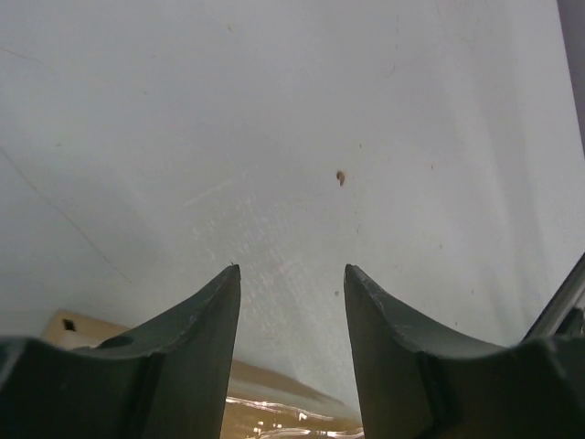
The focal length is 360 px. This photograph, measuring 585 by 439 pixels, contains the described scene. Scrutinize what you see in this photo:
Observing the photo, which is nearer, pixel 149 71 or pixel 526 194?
pixel 149 71

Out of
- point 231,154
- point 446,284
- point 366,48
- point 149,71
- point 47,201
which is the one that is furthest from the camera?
point 446,284

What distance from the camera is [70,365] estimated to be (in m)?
0.041

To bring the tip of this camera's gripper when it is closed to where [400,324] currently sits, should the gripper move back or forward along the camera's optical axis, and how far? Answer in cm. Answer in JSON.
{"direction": "back", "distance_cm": 6.3}

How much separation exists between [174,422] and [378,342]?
4.9 centimetres

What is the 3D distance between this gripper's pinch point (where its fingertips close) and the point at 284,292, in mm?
131

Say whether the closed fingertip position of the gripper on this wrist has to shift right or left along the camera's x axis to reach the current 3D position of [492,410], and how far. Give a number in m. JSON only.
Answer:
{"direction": "right", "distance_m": 0.027}

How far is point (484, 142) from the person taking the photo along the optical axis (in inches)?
16.38

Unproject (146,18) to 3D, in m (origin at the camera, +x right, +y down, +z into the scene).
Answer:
(-0.090, -0.123, 0.214)

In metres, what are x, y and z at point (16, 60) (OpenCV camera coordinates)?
(-0.143, -0.083, 0.182)

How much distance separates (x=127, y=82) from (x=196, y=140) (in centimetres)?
5.1

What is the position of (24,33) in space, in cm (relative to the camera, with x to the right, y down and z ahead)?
(-14.0, -9.7, 18.3)

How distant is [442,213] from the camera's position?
37.8 centimetres

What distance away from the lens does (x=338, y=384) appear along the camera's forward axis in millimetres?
309

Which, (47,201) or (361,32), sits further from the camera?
(361,32)

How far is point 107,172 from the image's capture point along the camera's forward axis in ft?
0.676

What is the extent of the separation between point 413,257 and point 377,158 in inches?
4.21

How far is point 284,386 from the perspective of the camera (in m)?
0.279

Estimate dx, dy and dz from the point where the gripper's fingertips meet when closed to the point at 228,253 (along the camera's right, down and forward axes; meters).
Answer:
(-0.045, 0.004, 0.099)

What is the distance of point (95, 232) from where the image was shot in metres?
0.204

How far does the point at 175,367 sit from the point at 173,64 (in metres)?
0.208

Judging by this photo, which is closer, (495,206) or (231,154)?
(231,154)

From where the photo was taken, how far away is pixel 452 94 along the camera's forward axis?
0.380m

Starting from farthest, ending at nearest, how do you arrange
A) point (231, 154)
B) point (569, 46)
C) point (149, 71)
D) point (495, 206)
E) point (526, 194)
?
point (569, 46) → point (526, 194) → point (495, 206) → point (231, 154) → point (149, 71)

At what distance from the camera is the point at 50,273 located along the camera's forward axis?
7.60 inches

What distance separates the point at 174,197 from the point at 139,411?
18.5cm

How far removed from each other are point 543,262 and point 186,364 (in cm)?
58.0
